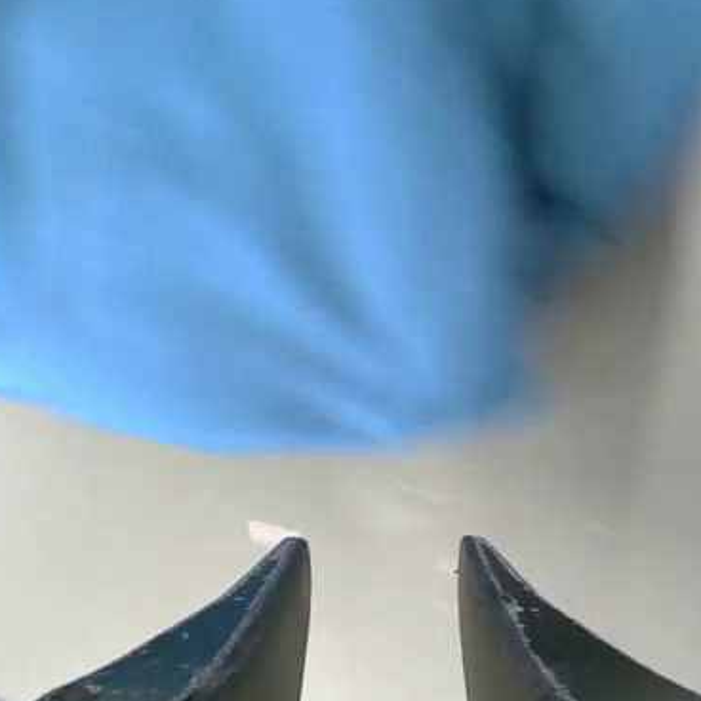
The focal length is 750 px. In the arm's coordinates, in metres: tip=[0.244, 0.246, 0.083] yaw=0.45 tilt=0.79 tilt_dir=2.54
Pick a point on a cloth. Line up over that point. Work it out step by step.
Cloth: at (235, 220)
Where the gripper would land: (498, 475)
Offset right in the picture ≈ -0.062 m
Offset up in the picture ≈ 0.069 m
Picture right, in the arm's axes = (cos(yaw), sin(yaw)) = (cos(0.45), sin(0.45)) = (0.900, 0.435)
Picture up, in the arm's axes = (-sin(yaw), cos(yaw)) = (-0.435, 0.900)
Move = offset right · picture right + offset up · picture up = -0.062 · (0.900, 0.435) + 0.069 · (-0.435, 0.900) = (-0.086, 0.035) m
Goal = tip + move = (0.244, 0.246) + (-0.086, 0.035) = (0.158, 0.281) m
Length of the move = √((-0.086)² + 0.035²) = 0.093 m
Already lined up (within 0.02 m)? 0.093 ≥ 0.02, so no
